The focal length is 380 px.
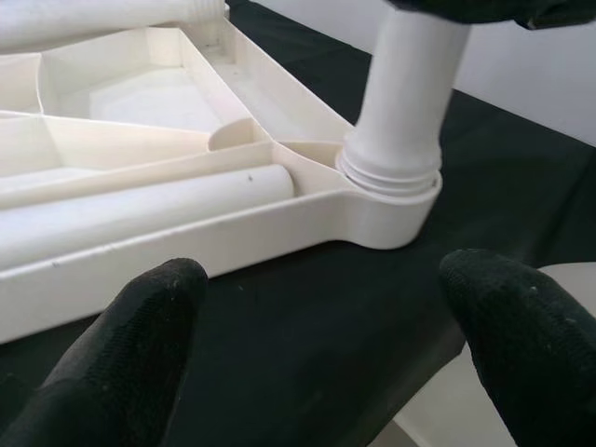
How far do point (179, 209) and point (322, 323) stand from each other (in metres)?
0.085

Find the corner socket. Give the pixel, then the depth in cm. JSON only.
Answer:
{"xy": [390, 199], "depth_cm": 18.0}

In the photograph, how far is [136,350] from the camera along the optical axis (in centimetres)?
6.4

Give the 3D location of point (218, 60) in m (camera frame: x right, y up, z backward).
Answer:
(-0.083, 0.161, -0.364)

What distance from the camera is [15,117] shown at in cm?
20.7

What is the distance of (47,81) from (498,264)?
0.318 m

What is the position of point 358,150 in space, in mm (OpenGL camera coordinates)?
(26, 34, -173)

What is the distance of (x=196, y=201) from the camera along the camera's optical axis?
0.172 metres

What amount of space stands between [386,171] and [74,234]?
0.135m

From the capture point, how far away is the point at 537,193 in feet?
0.921

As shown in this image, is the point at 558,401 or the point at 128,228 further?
the point at 128,228

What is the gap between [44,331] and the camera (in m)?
0.154

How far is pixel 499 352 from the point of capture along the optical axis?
77mm

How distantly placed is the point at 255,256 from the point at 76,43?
0.835ft

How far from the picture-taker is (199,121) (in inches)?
11.25

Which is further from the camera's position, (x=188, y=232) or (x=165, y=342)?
(x=188, y=232)

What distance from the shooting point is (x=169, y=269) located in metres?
0.087

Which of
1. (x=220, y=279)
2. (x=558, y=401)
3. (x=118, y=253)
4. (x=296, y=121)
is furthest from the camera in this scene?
(x=296, y=121)
